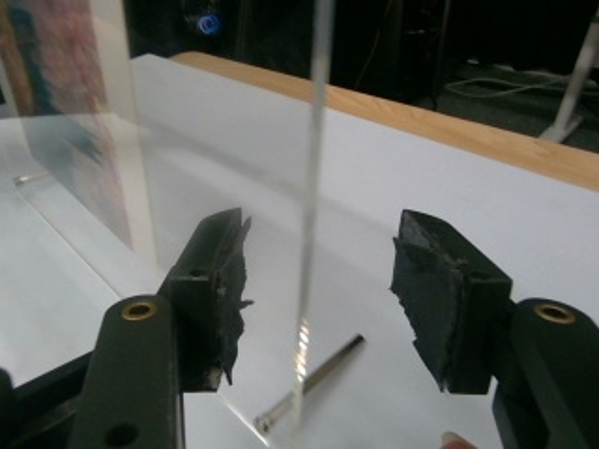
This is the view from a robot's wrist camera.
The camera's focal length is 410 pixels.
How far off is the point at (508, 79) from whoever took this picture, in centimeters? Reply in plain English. 189.6 cm from the camera.
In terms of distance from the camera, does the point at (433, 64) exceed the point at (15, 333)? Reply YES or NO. YES.
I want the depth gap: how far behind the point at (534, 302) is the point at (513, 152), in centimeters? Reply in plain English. By about 30.2 cm.
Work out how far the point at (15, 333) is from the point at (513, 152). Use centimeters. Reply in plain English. It comes to 40.9 cm.
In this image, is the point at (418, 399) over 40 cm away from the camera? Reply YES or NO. NO.
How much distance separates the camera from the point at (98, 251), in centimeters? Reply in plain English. Approximately 28.0 cm.
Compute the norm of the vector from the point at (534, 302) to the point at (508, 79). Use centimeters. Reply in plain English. About 214.8 cm.
